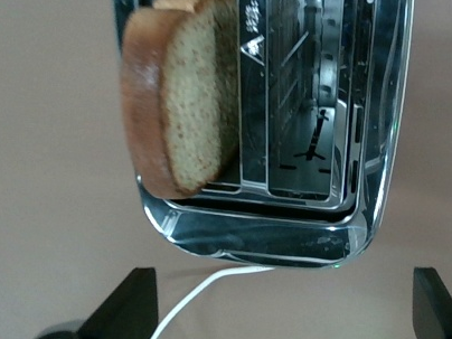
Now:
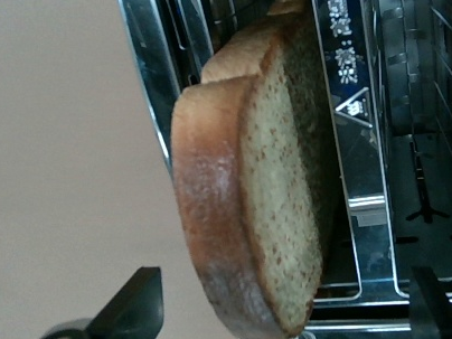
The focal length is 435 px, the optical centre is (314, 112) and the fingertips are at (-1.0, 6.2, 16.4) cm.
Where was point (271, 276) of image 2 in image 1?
[172, 141]
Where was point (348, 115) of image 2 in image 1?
[248, 54]
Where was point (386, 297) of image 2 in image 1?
[259, 196]
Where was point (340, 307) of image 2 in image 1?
[225, 199]
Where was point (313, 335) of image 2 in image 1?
[202, 217]
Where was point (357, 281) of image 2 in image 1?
[240, 181]
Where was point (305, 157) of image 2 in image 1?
[220, 85]
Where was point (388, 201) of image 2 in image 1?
[269, 123]
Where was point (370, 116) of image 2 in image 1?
[263, 58]
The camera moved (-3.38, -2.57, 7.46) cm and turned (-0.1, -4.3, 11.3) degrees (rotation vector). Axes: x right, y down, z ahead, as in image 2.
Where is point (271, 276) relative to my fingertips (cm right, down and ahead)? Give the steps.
In image 1: (172, 141)
Lens distortion: small
With the camera's turn undone = (172, 141) rotated by (0.1, 4.3, -11.3) degrees = (215, 163)
Parallax in y = 163 - 276 = -113 px
Pixels from centre = 163 - 112 = 51 px
Depth = (focal length * move down - pixels from centre * move ahead) / parallax = (435 * (-2.57) - 51 * 7.46) / (-113) = (-1117.95 - 380.46) / (-113) = -1498.41 / (-113) = 13.3 cm
Right of the camera = (x - centre x) * depth / focal length = (271 - 314) * 13.3 / 435 = -1.3 cm
Down from the camera = (y - centre y) * depth / focal length = (276 - 112) * 13.3 / 435 = 5.0 cm
Offset = (right, down, depth) - fingertips = (-1.3, 5.0, 13.3) - (-1.0, 6.2, 16.4) = (-0.3, -1.2, -3.1) cm
Would closing now pinch that exact spot? maybe
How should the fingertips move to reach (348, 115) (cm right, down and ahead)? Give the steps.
In image 1: (248, 54)
Lens distortion: small
With the camera's turn undone = (248, 54) rotated by (0.1, 4.3, -11.3) degrees = (271, 65)
Parallax in x = 271 - 348 = -77 px
Pixels from centre = 271 - 314 = -43 px
Depth = (focal length * move right - pixels from centre * move ahead) / parallax = (435 * (-3.38) - (-43) * 7.46) / (-77) = (-1470.3 - (-320.78)) / (-77) = -1149.52 / (-77) = 14.9 cm
Right of the camera = (x - centre x) * depth / focal length = (348 - 314) * 14.9 / 435 = 1.2 cm
Down from the camera = (y - centre y) * depth / focal length = (115 - 112) * 14.9 / 435 = 0.1 cm
Offset = (right, down, depth) - fingertips = (1.2, 0.1, 14.9) - (-1.0, 6.2, 16.4) = (2.2, -6.1, -1.5) cm
Would closing now pinch that exact spot? no
